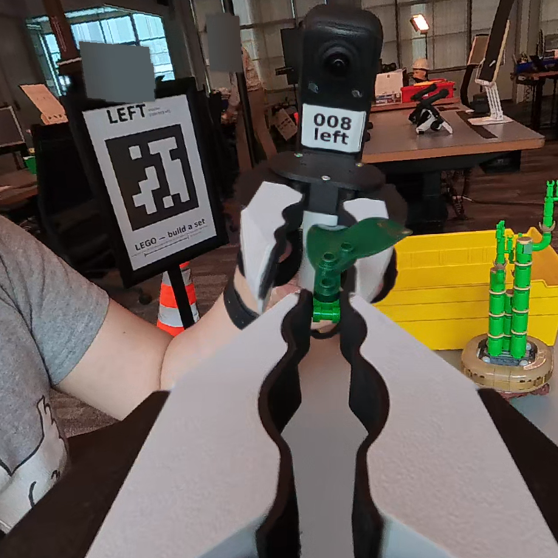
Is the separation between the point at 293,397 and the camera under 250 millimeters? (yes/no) yes
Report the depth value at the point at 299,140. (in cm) 33.9 centimeters
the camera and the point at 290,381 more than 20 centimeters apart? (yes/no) no
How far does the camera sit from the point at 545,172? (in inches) 175.5 inches
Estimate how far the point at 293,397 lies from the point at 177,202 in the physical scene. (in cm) 89.0 centimeters
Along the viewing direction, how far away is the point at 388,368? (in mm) 97 millimeters
